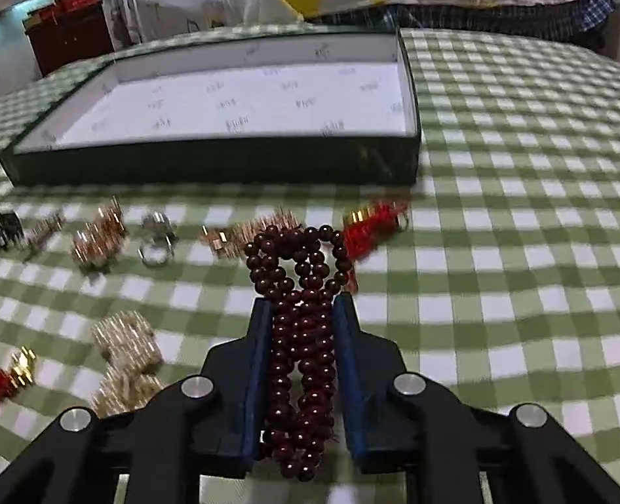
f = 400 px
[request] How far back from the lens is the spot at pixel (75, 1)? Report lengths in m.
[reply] I'd say 1.566 m.
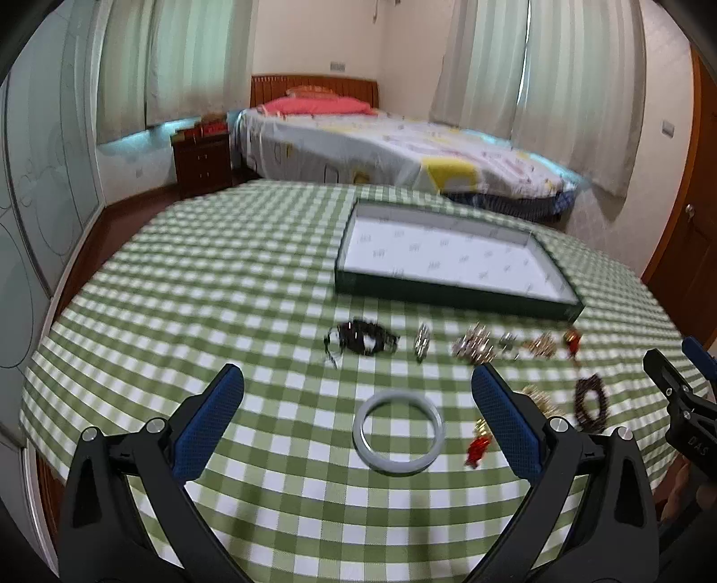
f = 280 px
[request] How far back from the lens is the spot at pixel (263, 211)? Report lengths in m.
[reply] I'd say 0.458 m.
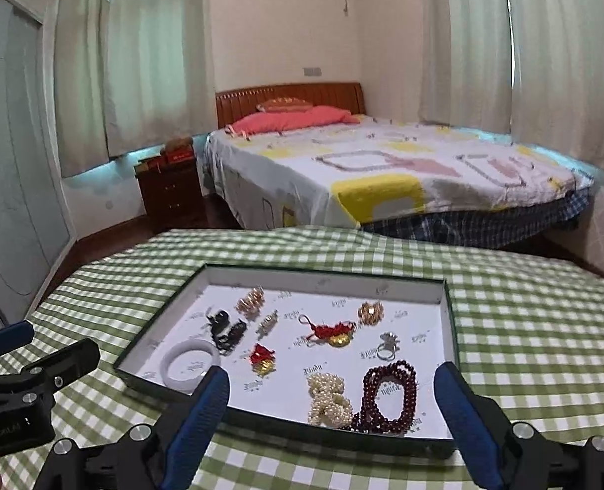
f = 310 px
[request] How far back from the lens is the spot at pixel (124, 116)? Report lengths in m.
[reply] I'd say 1.901 m.
